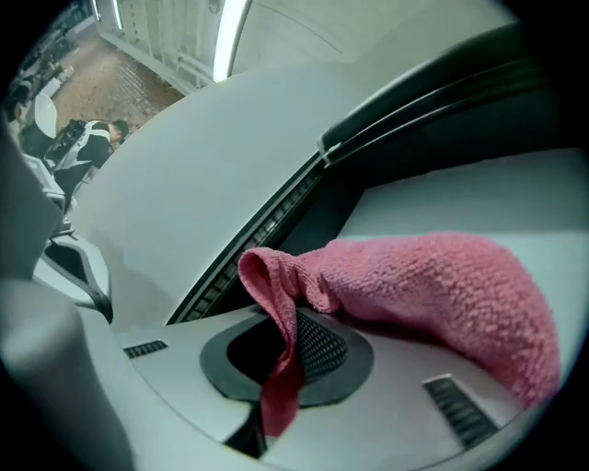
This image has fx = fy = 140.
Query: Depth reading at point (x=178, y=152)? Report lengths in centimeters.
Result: The depth is 17.2 centimeters.
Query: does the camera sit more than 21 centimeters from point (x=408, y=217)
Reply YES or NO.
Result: NO.
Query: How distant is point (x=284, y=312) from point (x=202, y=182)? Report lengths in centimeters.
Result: Estimated: 22.0 centimeters.
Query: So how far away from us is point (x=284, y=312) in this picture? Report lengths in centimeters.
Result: Close to 8.1 centimeters.
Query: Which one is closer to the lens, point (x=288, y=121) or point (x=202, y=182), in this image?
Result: It looks like point (x=202, y=182) is nearer.
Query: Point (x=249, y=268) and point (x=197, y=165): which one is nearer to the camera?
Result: That would be point (x=249, y=268).
